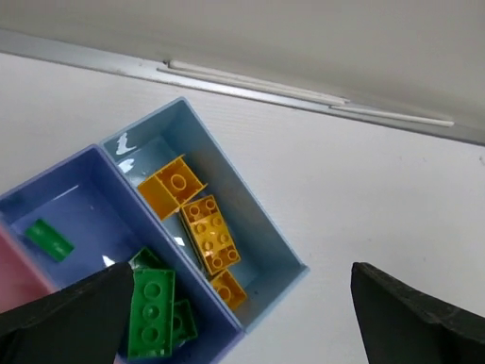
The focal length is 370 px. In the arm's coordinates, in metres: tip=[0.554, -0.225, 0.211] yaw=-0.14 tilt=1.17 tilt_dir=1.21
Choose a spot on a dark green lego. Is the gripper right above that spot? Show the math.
Dark green lego: pixel (151, 320)
Where the gripper would land: (159, 293)
Error right in the picture: about -0.004 m
Error up in the picture: about -0.020 m
Picture right, in the arm's axes = (cos(yaw), sin(yaw)) = (cos(-0.14), sin(-0.14)) = (0.990, -0.140)
Picture up, in the arm's axes = (-sin(yaw), cos(yaw)) = (0.140, 0.990)
Move = error right * picture right + error up * picture up = -0.004 * (0.990, -0.140) + (-0.020) * (0.140, 0.990) = (-0.007, -0.019) m
New position = tip + move = (0.554, -0.225) + (-0.007, -0.019) = (0.547, -0.244) m
Distance to move = sqrt((-0.007)^2 + (-0.019)^2) = 0.02025 m
Lined up (within 0.02 m)? 0.02025 >= 0.02, so no
